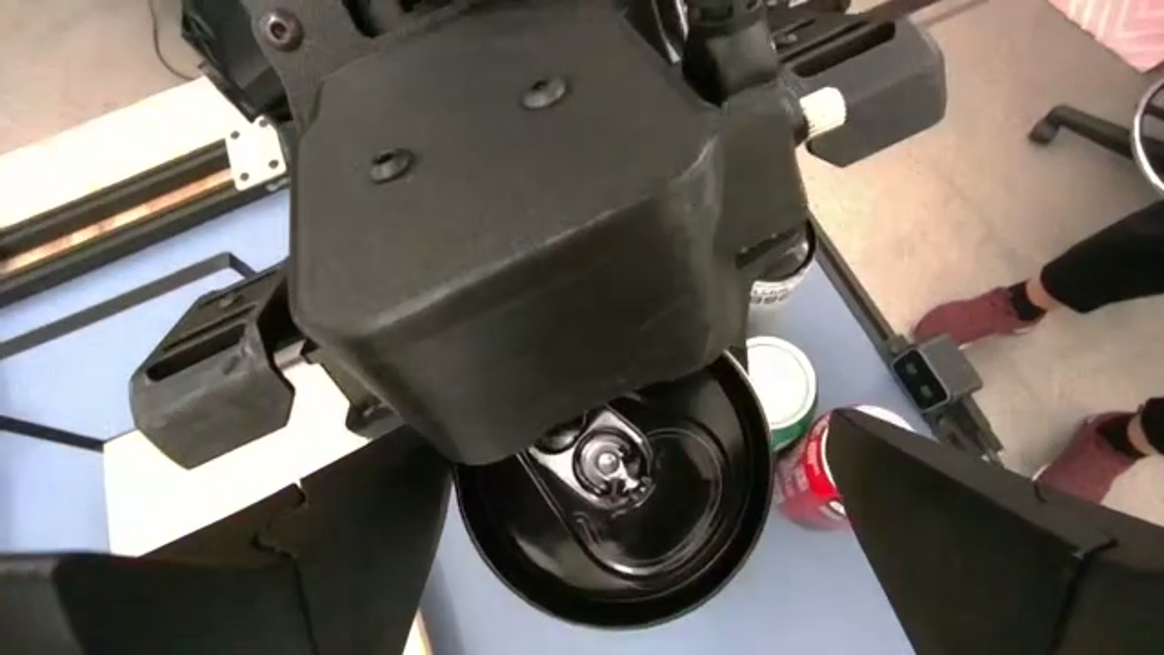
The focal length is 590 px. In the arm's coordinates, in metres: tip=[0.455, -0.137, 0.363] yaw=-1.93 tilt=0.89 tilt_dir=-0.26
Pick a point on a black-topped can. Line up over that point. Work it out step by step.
Black-topped can: at (619, 477)
Going straight down, the gripper lands at: (641, 436)
Gap right in the picture: about -0.004 m
Gap up in the picture: about -0.008 m
Picture right, in the arm's axes = (cos(yaw), sin(yaw)) = (cos(-1.93), sin(-1.93)) = (-0.352, -0.936)
Picture up, in the arm's axes = (-sin(yaw), cos(yaw)) = (0.936, -0.352)
Move = gap right * picture right + gap up * picture up = -0.004 * (-0.352, -0.936) + (-0.008) * (0.936, -0.352) = (-0.006, 0.007) m
Goal = tip + move = (0.455, -0.137) + (-0.006, 0.007) = (0.449, -0.130) m
Length of the move = sqrt((-0.006)^2 + 0.007^2) = 0.009 m
Lined up already (within 0.02 m)? 0.009 < 0.02, so yes
